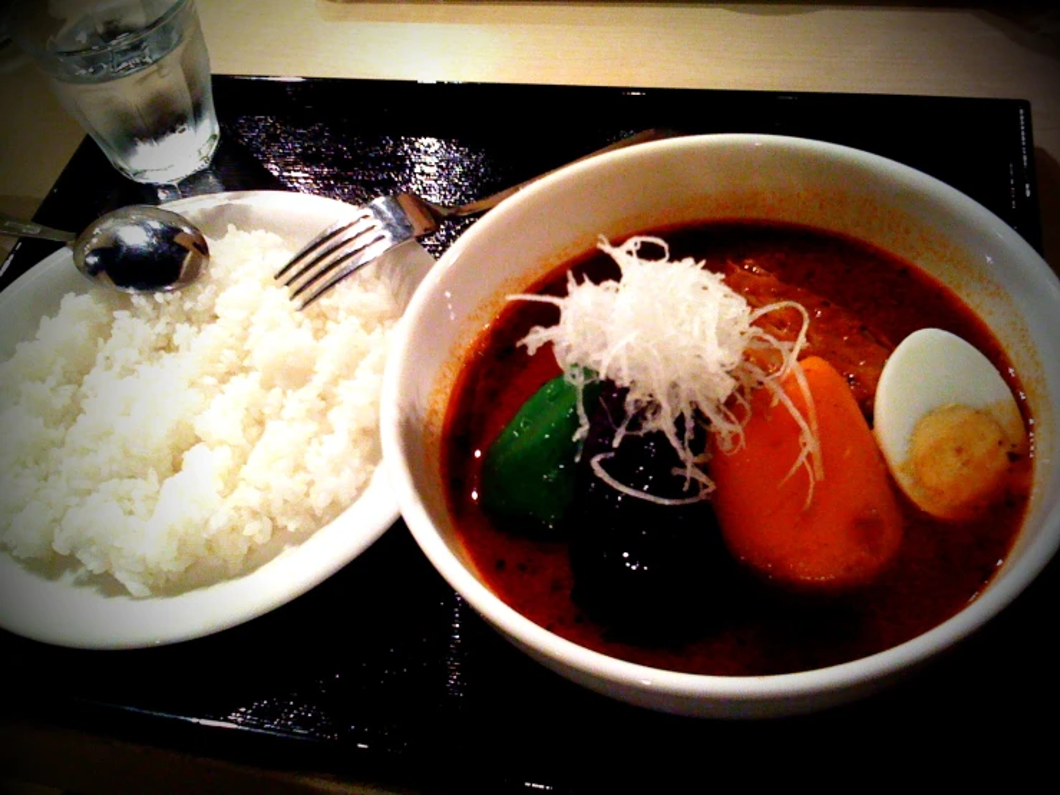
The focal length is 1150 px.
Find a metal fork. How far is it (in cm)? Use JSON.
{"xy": [393, 230], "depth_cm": 40.5}
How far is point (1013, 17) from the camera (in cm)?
52.3
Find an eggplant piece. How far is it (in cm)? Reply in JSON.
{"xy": [640, 540], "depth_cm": 29.3}
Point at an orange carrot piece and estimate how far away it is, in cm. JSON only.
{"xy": [834, 507], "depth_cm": 30.7}
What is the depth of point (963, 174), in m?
0.417
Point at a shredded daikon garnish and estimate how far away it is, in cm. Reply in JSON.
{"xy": [673, 355], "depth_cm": 30.6}
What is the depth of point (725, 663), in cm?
29.5
